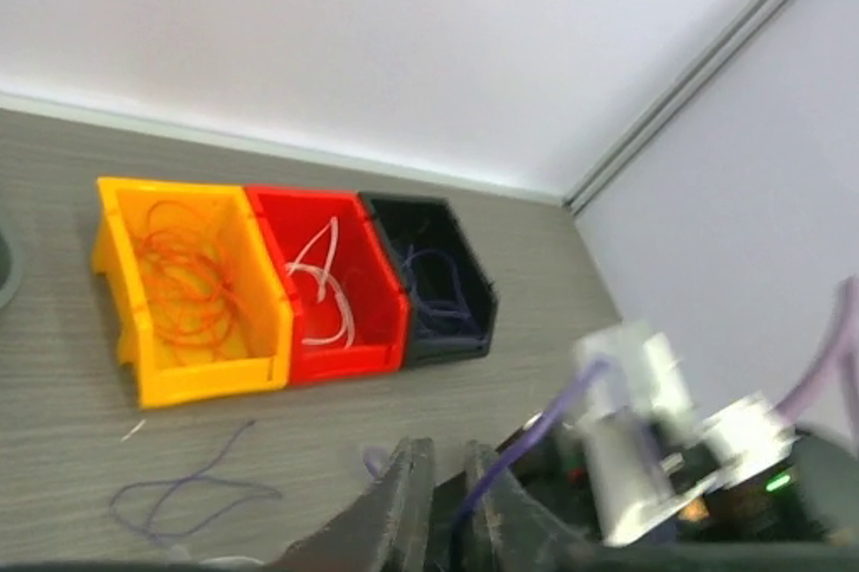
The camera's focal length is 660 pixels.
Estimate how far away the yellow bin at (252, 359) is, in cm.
55.9
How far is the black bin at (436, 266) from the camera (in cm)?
72.3
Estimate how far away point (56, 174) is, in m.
0.582
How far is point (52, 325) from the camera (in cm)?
51.4
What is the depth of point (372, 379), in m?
0.659
